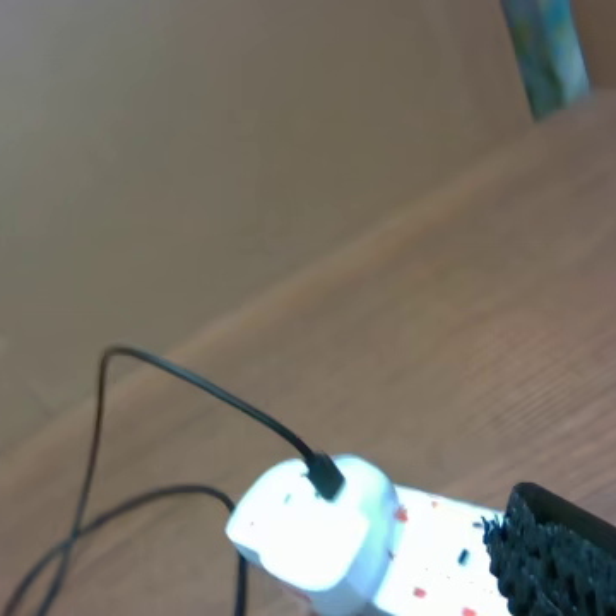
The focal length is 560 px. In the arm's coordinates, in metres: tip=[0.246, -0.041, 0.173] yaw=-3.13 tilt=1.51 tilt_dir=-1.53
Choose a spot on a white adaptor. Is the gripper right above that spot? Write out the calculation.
White adaptor: at (375, 553)
Where the gripper would land: below the picture
Error right in the picture: about -0.013 m
Error up in the picture: about 0.098 m
Picture right, in the arm's axes = (cos(yaw), sin(yaw)) = (cos(-3.13), sin(-3.13)) = (-1.000, -0.012)
Picture up, in the arm's axes = (-sin(yaw), cos(yaw)) = (0.012, -1.000)
Move = error right * picture right + error up * picture up = -0.013 * (-1.000, -0.012) + 0.098 * (0.012, -1.000) = (0.014, -0.098) m
New position = tip + move = (0.246, -0.041) + (0.014, -0.098) = (0.260, -0.139) m
Distance to move = sqrt(0.014^2 + (-0.098)^2) = 0.099 m
Lined up (within 0.02 m)? 0.099 >= 0.02, so no
